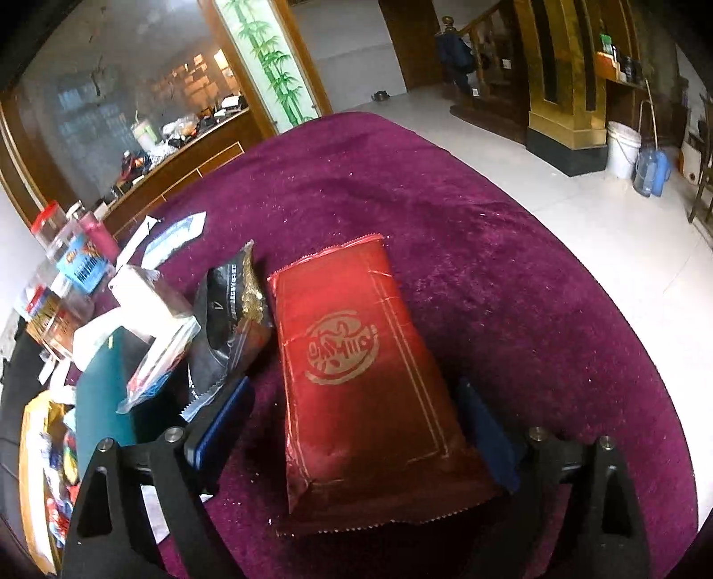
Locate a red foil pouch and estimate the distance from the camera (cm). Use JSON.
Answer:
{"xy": [357, 370], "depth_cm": 11.1}

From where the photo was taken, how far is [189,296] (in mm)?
234

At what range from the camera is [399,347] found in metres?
0.112

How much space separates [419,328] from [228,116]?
1.141 metres

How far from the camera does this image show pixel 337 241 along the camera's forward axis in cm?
21.0

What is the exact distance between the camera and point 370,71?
303.1 centimetres

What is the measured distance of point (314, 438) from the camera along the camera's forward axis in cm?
9.8

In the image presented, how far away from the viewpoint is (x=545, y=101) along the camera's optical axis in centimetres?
107.8

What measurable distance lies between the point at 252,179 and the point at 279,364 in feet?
1.136

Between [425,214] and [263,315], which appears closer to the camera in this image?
[263,315]

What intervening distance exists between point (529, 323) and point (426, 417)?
0.241 ft

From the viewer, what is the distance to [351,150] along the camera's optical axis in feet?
1.056

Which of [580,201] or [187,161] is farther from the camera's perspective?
[580,201]

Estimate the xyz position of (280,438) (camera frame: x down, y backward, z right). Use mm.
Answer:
(72, -124, -39)

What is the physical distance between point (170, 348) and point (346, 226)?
0.525 feet

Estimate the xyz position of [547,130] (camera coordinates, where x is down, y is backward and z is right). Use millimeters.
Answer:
(-1115, -1217, 1262)

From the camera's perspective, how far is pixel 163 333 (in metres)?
0.121

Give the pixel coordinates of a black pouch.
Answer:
(232,321)
